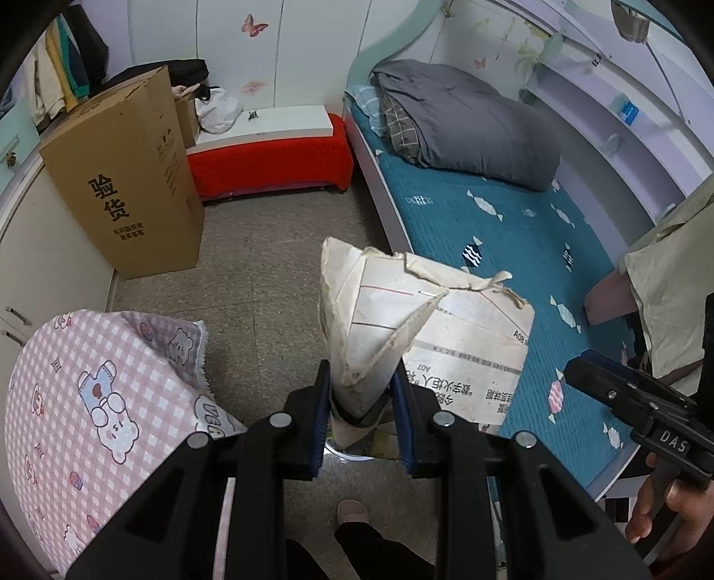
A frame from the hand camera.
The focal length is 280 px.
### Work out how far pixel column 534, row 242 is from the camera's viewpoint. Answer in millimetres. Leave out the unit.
890

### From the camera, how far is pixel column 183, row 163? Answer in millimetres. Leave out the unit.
856

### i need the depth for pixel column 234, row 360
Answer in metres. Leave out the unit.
0.932

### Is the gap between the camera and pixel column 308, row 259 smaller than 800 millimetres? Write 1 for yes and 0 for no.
0

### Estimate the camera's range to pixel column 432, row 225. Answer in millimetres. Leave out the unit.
815

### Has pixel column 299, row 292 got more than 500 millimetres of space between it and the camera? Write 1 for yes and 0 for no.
1

